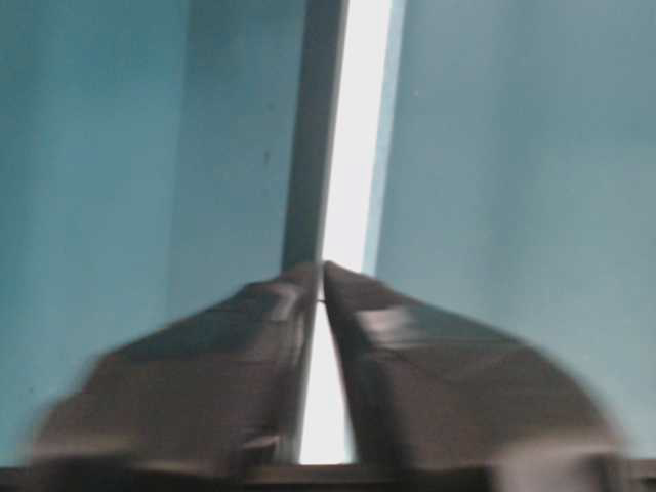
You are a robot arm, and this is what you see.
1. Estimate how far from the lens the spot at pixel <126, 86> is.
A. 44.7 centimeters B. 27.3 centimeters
B
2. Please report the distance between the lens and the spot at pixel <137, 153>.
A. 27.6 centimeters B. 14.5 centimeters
A
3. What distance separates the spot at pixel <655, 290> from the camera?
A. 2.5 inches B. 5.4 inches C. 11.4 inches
C
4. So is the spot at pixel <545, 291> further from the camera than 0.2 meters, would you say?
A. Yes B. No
A
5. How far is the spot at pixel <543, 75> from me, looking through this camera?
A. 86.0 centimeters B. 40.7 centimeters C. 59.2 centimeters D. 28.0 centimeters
D
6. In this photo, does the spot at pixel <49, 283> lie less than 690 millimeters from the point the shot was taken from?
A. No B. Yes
B
